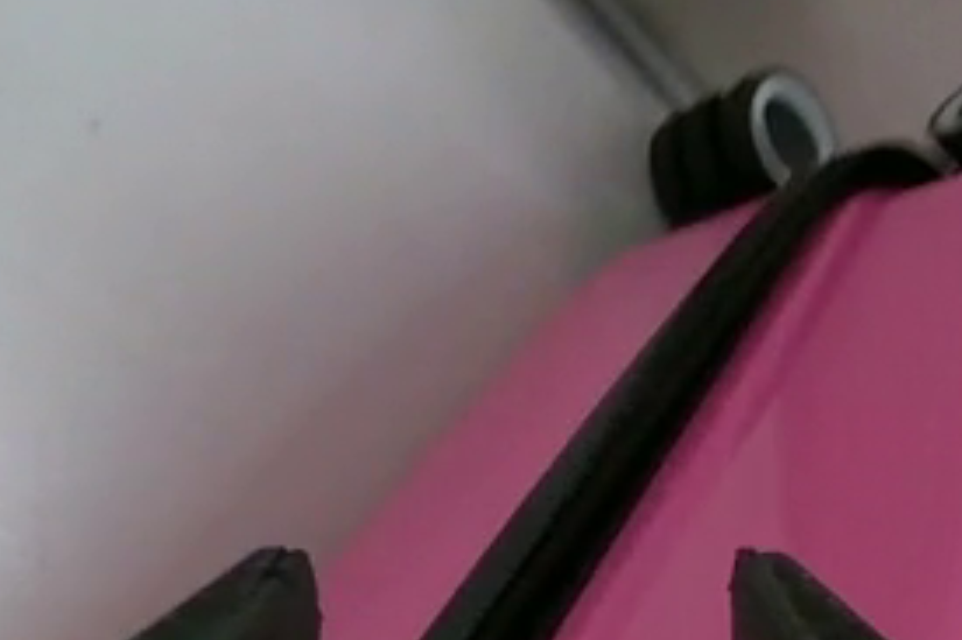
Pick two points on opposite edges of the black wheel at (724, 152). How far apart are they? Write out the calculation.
Actual size ≈ 6.7 cm
Opposite edges: (655, 189), (821, 101)
Apparent size = √((821 - 655)² + (189 - 101)²) = 188 px
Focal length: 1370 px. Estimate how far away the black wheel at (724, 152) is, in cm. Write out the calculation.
Distance from the camera = focal length · actual size / apparent size = 1370 · 6.7 / 188 = 48.8 cm
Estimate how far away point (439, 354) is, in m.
0.42
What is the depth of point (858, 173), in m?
0.34
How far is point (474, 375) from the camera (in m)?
0.42
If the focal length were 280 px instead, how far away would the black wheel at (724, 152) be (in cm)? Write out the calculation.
Distance from the camera = focal length · actual size / apparent size = 280 · 6.7 / 188 = 10.0 cm
